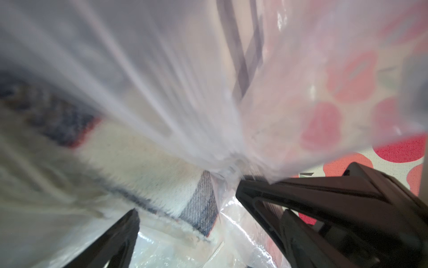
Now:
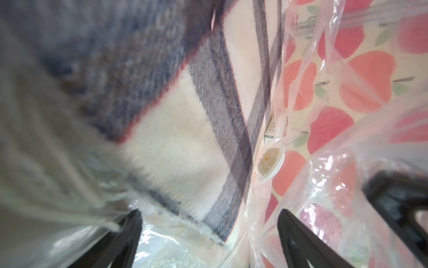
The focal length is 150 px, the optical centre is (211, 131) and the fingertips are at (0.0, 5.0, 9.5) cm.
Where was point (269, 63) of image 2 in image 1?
[245, 65]
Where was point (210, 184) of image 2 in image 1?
[181, 182]
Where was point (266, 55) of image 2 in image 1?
[240, 58]
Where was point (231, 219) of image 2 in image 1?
[211, 214]
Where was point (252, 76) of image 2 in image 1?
[224, 78]
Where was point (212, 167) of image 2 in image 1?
[181, 166]
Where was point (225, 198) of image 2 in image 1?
[203, 195]
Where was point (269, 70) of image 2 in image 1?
[247, 71]
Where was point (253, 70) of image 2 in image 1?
[225, 72]
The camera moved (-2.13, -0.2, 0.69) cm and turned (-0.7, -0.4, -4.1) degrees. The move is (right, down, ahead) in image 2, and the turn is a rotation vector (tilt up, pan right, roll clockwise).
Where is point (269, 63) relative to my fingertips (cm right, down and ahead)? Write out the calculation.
Match in image 1: (245, 65)
Lens distortion: small
With the camera's turn undone = (245, 65) rotated by (0.7, 0.4, 4.1) degrees = (251, 65)
Disparity in x = 251 - 269 = -18 px
Pixels from centre = 251 - 211 = 40 px
Depth = (focal length * move right - pixels from centre * move ahead) / disparity = (150 * (-2.13) - 40 * 0.69) / (-18) = (-319.5 - 27.6) / (-18) = -347.1 / (-18) = 19.3 cm
Right of the camera: about 7.5 cm
Down from the camera: about -8.2 cm
From the fingertips = (right, down, depth) - fingertips = (7.5, -8.2, 19.3) - (0.0, 5.0, 9.5) = (7.5, -13.2, 9.8) cm
Between the fingers? no
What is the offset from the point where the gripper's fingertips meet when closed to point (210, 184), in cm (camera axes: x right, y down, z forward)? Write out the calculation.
Match in image 1: (181, 182)
Lens distortion: small
With the camera's turn undone = (181, 182) rotated by (0.7, 0.4, 4.1) degrees = (179, 178)
Disparity in x = 179 - 210 = -31 px
Pixels from centre = 179 - 211 = -32 px
Depth = (focal length * move right - pixels from centre * move ahead) / disparity = (150 * (-2.13) - (-32) * 0.69) / (-31) = (-319.5 - (-22.08)) / (-31) = -297.42 / (-31) = 9.6 cm
Right of the camera: about -0.1 cm
Down from the camera: about 3.2 cm
From the fingertips = (right, down, depth) - fingertips = (-0.1, 3.2, 9.6) - (0.0, 5.0, 9.5) = (-0.1, -1.8, 0.1) cm
Between the fingers? maybe
